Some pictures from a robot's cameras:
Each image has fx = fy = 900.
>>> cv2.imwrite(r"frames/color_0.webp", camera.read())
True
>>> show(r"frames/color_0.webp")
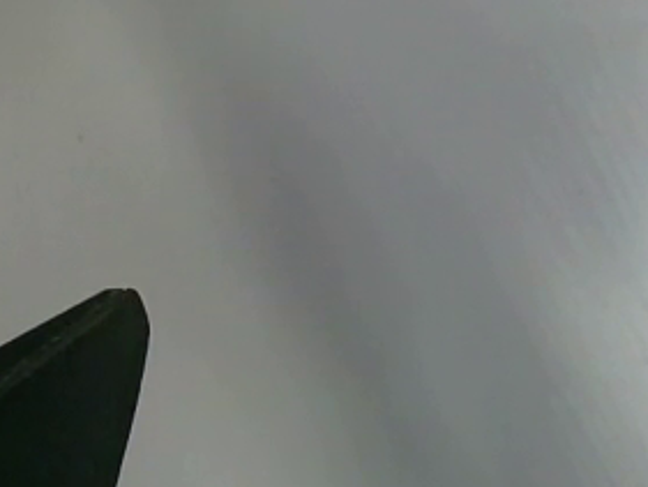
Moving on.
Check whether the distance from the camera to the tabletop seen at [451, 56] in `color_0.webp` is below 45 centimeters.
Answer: Yes
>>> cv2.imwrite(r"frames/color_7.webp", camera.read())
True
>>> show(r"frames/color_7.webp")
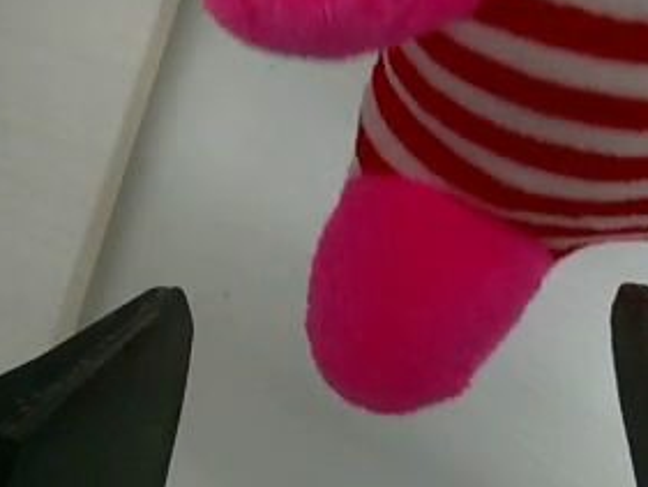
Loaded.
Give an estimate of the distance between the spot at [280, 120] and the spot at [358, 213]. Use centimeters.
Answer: Around 31.5 centimeters
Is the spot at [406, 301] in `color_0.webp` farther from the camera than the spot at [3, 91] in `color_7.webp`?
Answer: No
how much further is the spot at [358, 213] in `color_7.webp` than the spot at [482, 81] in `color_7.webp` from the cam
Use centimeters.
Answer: Around 3.1 centimeters
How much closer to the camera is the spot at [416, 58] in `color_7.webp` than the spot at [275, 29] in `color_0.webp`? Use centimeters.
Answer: 17.5 centimeters
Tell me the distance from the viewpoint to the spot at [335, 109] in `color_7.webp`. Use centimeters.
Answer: Around 45.6 centimeters
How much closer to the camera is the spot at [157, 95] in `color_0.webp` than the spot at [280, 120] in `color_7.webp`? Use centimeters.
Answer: 14.1 centimeters
